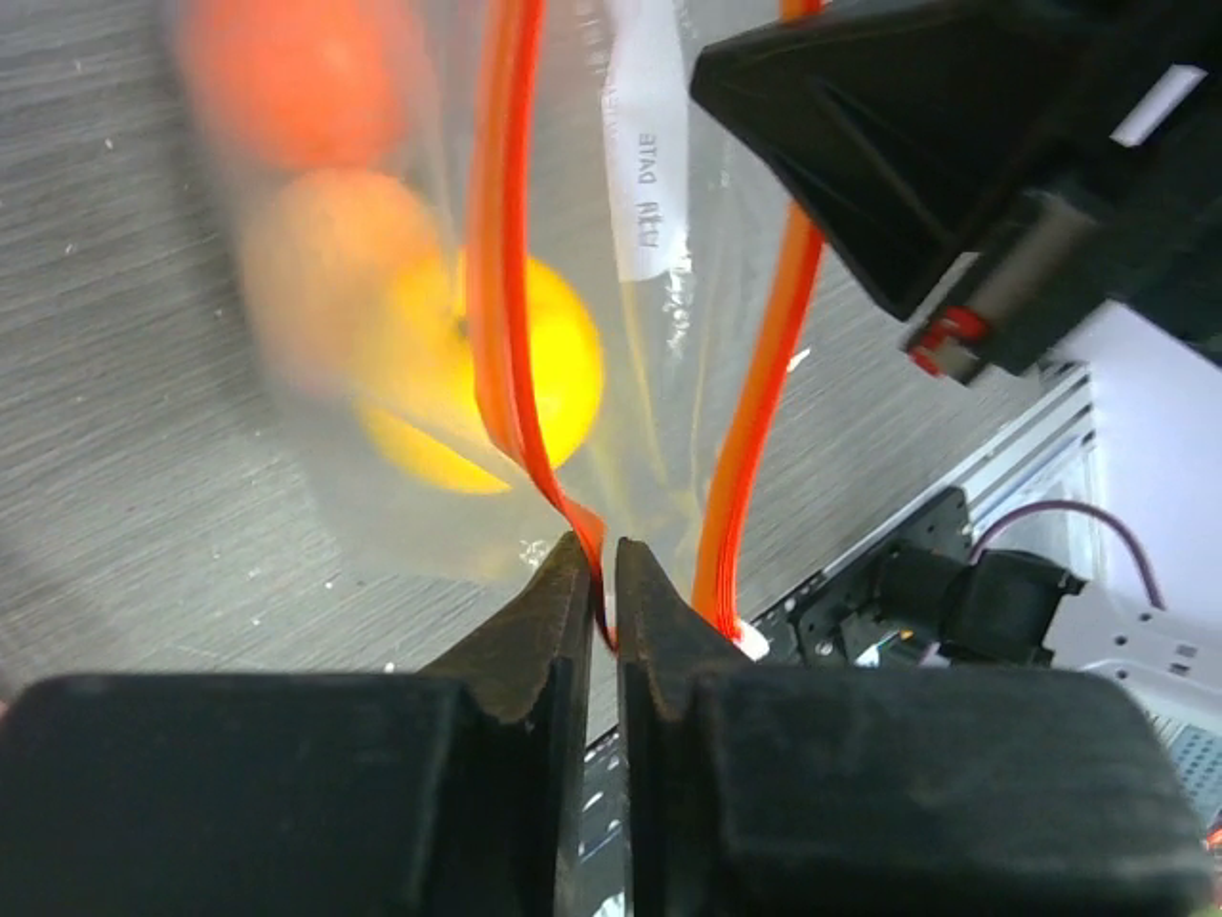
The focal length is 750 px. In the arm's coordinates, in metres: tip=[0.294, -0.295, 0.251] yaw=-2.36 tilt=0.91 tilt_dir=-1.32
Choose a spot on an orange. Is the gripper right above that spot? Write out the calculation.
Orange: at (417, 411)
Spot straight below the gripper: (328, 440)
Error right in the picture ≈ 0.032 m
Error up in the picture ≈ 0.014 m
Picture right, in the arm's axes = (cos(yaw), sin(yaw)) = (cos(-2.36), sin(-2.36)) = (-0.710, -0.704)
Picture up, in the arm's axes = (-sin(yaw), cos(yaw)) = (0.704, -0.710)
Move = error right · picture right + error up · picture up = 0.032 · (-0.710, -0.704) + 0.014 · (0.704, -0.710) = (-0.013, -0.032) m
Target = tip + move = (0.294, -0.295) + (-0.013, -0.032) = (0.281, -0.327) m
Distance to move = √((-0.013)² + (-0.032)²) = 0.035 m
Lined up (within 0.02 m)? 0.035 ≥ 0.02, so no
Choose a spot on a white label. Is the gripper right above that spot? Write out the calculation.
White label: at (646, 86)
Spot straight below the gripper: (328, 440)
Error right in the picture ≈ 0.168 m
Error up in the picture ≈ 0.184 m
Picture right, in the arm's axes = (cos(yaw), sin(yaw)) = (cos(-2.36), sin(-2.36)) = (-0.710, -0.704)
Picture up, in the arm's axes = (-sin(yaw), cos(yaw)) = (0.704, -0.710)
Move = error right · picture right + error up · picture up = 0.168 · (-0.710, -0.704) + 0.184 · (0.704, -0.710) = (0.010, -0.249) m
Target = tip + move = (0.294, -0.295) + (0.010, -0.249) = (0.304, -0.544) m
Distance to move = √(0.010² + (-0.249)²) = 0.249 m
Lined up (within 0.02 m)? 0.249 ≥ 0.02, so no
